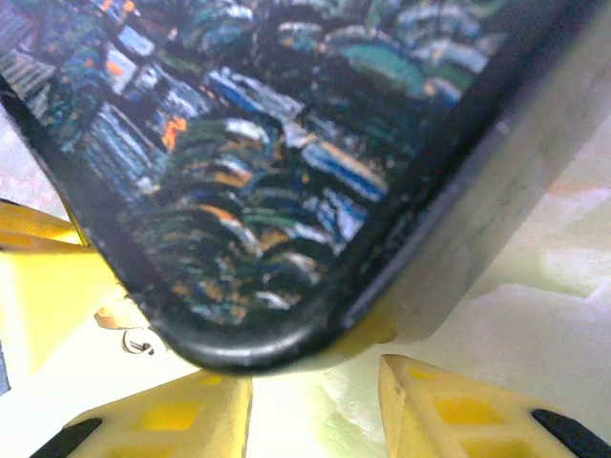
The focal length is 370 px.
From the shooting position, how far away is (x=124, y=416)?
65mm

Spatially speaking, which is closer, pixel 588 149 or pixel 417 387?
pixel 417 387

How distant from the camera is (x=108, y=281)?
0.119m

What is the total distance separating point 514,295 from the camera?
97mm

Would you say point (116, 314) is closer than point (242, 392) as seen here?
No

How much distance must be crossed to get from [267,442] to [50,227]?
105mm

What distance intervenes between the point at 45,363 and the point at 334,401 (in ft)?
0.263

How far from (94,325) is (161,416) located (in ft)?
0.353

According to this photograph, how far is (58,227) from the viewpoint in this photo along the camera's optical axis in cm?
13.3

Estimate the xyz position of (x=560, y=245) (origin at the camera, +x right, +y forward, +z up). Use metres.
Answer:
(0.066, 0.096, -0.004)

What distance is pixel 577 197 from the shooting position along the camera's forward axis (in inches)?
3.81

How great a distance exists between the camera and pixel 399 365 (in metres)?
0.082

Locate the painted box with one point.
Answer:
(267,143)

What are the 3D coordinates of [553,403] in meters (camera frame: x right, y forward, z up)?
(0.058, 0.088, -0.041)

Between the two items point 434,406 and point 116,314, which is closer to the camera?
point 434,406

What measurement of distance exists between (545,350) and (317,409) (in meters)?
0.064

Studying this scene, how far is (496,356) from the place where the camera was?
0.311 feet

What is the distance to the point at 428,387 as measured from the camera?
7.2 centimetres
